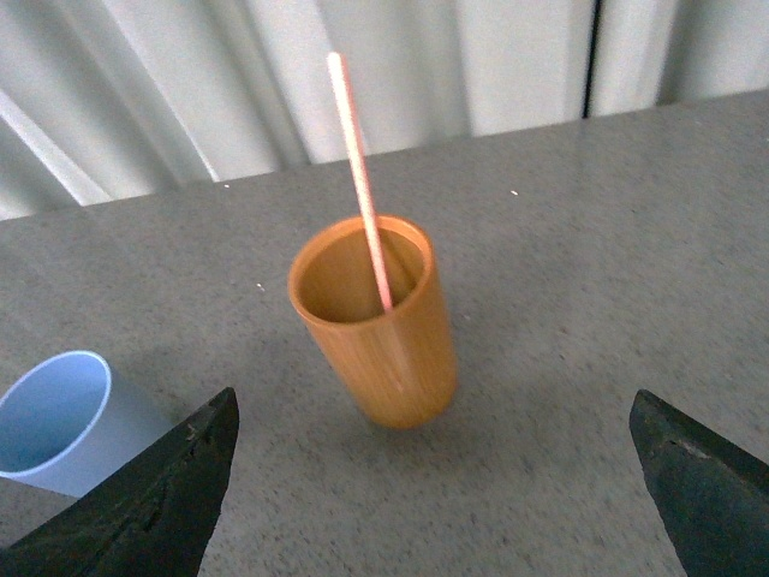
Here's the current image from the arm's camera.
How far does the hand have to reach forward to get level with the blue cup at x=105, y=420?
11.5 centimetres
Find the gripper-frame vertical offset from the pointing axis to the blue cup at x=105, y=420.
down by 12.1 centimetres
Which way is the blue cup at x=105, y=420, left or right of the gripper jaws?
left
